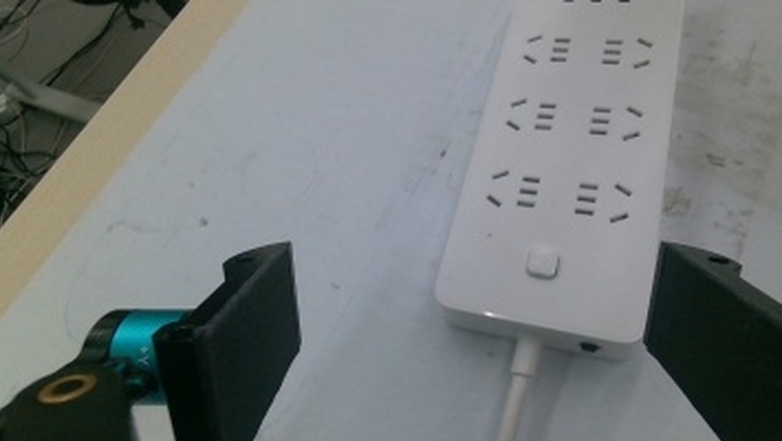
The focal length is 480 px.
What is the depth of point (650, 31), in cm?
23.4
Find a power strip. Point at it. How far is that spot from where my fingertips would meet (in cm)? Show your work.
Where the fingertips would meet: pixel (470, 296), depth ≈ 11.4 cm
Power strip: pixel (562, 166), depth ≈ 21.6 cm
Ahead = object depth - fingertip depth = 21.6 - 11.4 = 10.2 cm
Right of the fingertips ≈ 5.0 cm
Down from the fingertips ≈ -5.2 cm
Straight-line distance = sqrt(ahead^2 + right^2 + down^2) = sqrt(10.2^2 + 5.0^2 + (-5.2)^2) = 12.5 cm
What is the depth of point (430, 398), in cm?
21.8
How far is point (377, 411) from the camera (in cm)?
22.1
